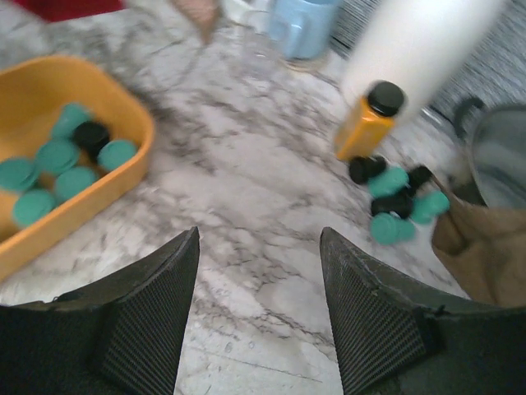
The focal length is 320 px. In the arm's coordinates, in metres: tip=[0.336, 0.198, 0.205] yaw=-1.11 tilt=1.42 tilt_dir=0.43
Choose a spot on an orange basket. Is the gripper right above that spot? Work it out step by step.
Orange basket: at (39, 85)
Where the gripper would land: (218, 318)
Offset right in the picture ≈ -0.211 m
Offset up in the picture ≈ 0.218 m
Picture right, in the arm's axes = (cos(yaw), sin(yaw)) = (cos(-1.11), sin(-1.11)) = (0.445, -0.896)
Picture up, in the arm's axes = (-sin(yaw), cos(yaw)) = (0.896, 0.445)
Move = offset right × picture right + offset up × picture up = -0.211 × (0.445, -0.896) + 0.218 × (0.896, 0.445) = (0.101, 0.286) m
New position = tip + move = (0.336, 0.198) + (0.101, 0.286) = (0.437, 0.484) m
Distance to move = √(0.101² + 0.286²) = 0.303 m
Lined up (within 0.02 m)? 0.303 ≥ 0.02, so no
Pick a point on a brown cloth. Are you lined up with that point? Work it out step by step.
Brown cloth: at (479, 240)
Where the gripper would land: (218, 318)
Offset right in the picture ≈ 0.273 m
Offset up in the picture ≈ 0.080 m
Picture right, in the arm's axes = (cos(yaw), sin(yaw)) = (cos(-1.11), sin(-1.11)) = (0.445, -0.896)
Picture up, in the arm's axes = (-sin(yaw), cos(yaw)) = (0.896, 0.445)
Move = offset right × picture right + offset up × picture up = 0.273 × (0.445, -0.896) + 0.080 × (0.896, 0.445) = (0.193, -0.209) m
New position = tip + move = (0.336, 0.198) + (0.193, -0.209) = (0.529, -0.011) m
Distance to move = √(0.193² + (-0.209)²) = 0.284 m
Lined up (within 0.02 m)? 0.284 ≥ 0.02, so no
